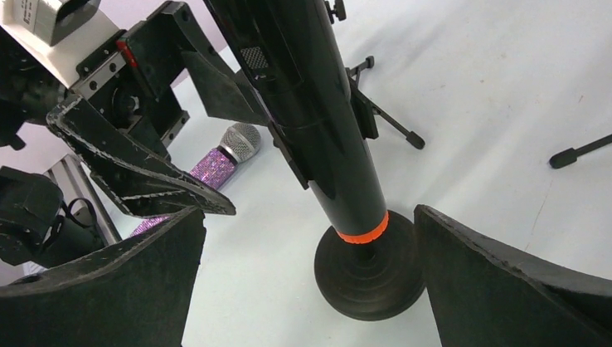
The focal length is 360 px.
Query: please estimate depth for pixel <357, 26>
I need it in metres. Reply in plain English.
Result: Looks like 0.623m.
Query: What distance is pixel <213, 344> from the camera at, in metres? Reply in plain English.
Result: Around 0.351m.
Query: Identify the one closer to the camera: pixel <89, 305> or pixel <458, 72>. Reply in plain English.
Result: pixel <89, 305>
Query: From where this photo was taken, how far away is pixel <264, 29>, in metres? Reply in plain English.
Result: The camera is 0.111m from pixel <264, 29>.
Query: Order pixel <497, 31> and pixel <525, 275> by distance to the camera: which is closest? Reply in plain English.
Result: Going with pixel <525, 275>.
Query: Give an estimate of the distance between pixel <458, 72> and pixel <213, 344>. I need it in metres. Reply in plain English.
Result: Approximately 0.433m.
